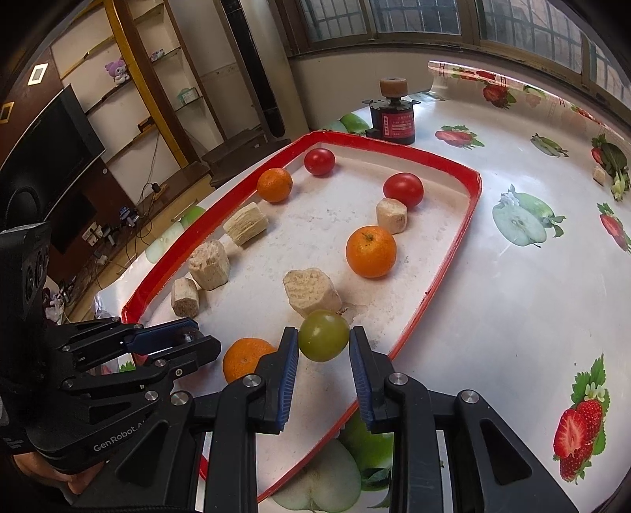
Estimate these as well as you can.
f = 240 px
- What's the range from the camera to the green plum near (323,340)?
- 11.4 centimeters
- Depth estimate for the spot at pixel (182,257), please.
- 21.0 centimeters
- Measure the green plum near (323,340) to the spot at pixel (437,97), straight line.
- 52.7 centimeters
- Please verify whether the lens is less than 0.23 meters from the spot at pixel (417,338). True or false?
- true
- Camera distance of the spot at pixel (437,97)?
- 36.7 centimeters
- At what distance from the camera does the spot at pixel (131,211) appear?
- 130.2 centimeters
